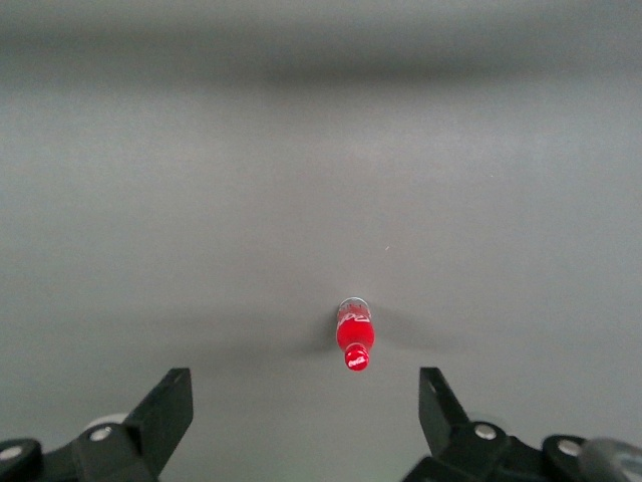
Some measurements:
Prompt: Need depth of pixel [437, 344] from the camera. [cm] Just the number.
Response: 64.3

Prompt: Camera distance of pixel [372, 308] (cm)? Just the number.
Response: 63.9

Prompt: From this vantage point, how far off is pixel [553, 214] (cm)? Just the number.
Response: 60.8

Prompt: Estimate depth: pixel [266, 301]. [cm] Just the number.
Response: 63.7

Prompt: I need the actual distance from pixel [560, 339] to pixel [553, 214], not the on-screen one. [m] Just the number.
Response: 0.203

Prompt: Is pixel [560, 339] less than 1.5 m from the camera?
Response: Yes.

